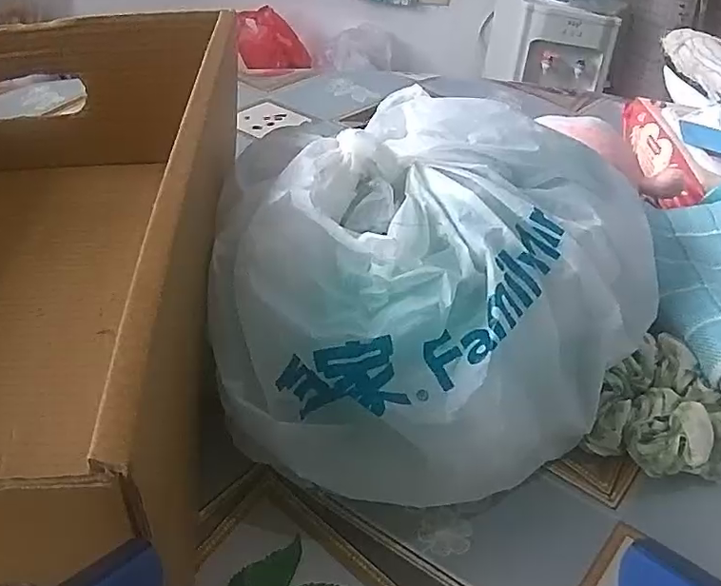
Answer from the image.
1. What is the direct line distance between the surface at (x=121, y=233) and the surface at (x=300, y=468)?
The actual distance between the surface at (x=121, y=233) and the surface at (x=300, y=468) is close to 23.2 centimeters.
2. What is the direct line distance between the surface at (x=689, y=463) and the surface at (x=303, y=527)?
The actual distance between the surface at (x=689, y=463) and the surface at (x=303, y=527) is close to 17.1 centimeters.
3. What is the direct line distance between the surface at (x=447, y=449) and the surface at (x=486, y=125)?
The actual distance between the surface at (x=447, y=449) and the surface at (x=486, y=125) is close to 15.3 centimeters.
4. Which is nearer to us in this shot, the surface at (x=121, y=233) or the surface at (x=689, y=463)?
When the surface at (x=121, y=233) and the surface at (x=689, y=463) are compared by distance to the camera, the closer is the surface at (x=689, y=463).
